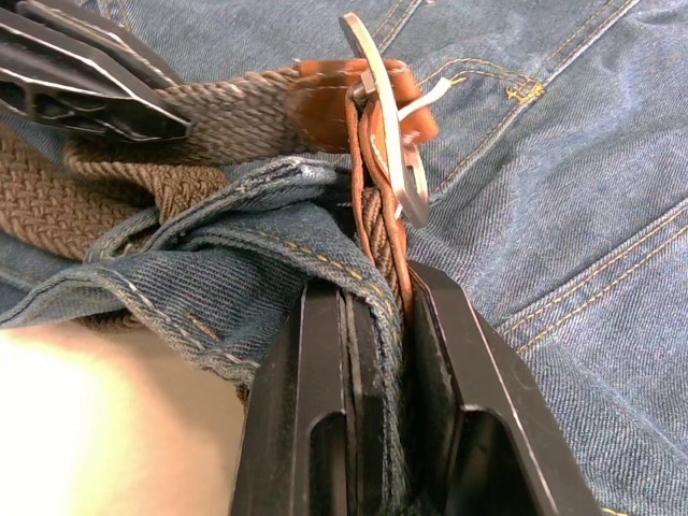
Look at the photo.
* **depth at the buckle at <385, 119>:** 9 centimetres
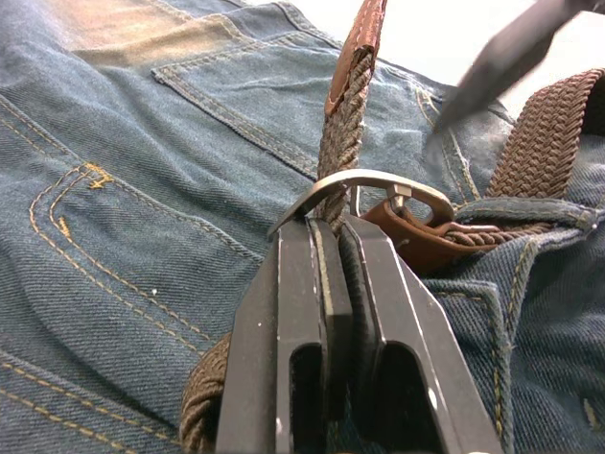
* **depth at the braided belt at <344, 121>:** 10 centimetres
